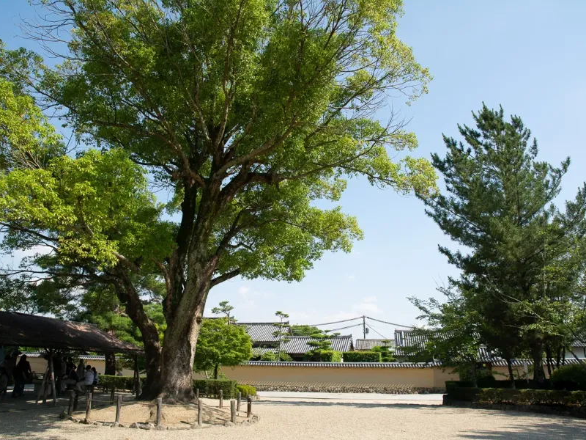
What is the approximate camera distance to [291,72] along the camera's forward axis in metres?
9.59

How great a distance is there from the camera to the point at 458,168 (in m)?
20.4

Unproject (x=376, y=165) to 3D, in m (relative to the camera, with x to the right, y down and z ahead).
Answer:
(2.09, -1.37, 11.55)

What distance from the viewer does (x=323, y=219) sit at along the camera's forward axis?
527 inches

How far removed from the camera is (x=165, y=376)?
11437 mm

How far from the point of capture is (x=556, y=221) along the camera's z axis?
18804 millimetres

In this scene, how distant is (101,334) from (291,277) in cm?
891

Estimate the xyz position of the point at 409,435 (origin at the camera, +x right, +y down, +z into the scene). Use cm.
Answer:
(250, 461, 987)

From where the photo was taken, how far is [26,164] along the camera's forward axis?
881 cm

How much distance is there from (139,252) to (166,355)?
304 cm

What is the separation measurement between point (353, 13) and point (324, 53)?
0.99 m

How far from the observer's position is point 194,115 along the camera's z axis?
11.2 metres

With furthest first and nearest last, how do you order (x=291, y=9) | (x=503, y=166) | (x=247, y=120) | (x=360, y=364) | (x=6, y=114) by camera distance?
1. (x=360, y=364)
2. (x=503, y=166)
3. (x=247, y=120)
4. (x=291, y=9)
5. (x=6, y=114)

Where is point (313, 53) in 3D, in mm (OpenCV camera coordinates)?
(406, -3366, 9298)

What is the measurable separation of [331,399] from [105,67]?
18118 millimetres

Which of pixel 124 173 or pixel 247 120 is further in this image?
pixel 247 120

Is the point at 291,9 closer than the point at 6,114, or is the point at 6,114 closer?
the point at 6,114

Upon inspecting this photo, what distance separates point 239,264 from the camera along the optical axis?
13442 mm

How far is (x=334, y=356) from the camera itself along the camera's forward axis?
3041 cm

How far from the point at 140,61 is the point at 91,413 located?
26.5ft

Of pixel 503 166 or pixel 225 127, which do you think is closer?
pixel 225 127

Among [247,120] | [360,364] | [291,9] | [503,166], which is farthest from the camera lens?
[360,364]

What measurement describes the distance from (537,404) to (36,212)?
1629cm
